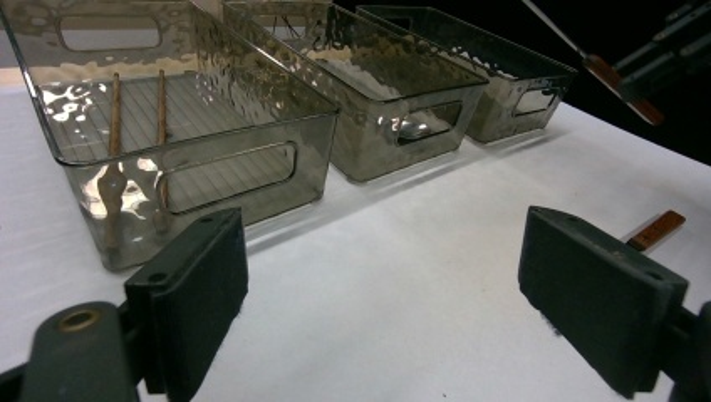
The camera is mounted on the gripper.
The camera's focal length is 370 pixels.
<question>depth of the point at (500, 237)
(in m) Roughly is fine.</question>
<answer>0.29</answer>
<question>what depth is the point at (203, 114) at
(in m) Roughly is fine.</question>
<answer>0.35</answer>
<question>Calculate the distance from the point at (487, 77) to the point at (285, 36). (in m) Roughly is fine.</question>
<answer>0.26</answer>
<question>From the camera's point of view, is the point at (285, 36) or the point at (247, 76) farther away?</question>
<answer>point at (285, 36)</answer>
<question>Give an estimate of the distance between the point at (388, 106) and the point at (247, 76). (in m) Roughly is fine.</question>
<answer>0.14</answer>
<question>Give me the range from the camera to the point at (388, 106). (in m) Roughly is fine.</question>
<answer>0.27</answer>
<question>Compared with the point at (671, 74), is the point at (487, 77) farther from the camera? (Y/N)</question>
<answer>Y</answer>
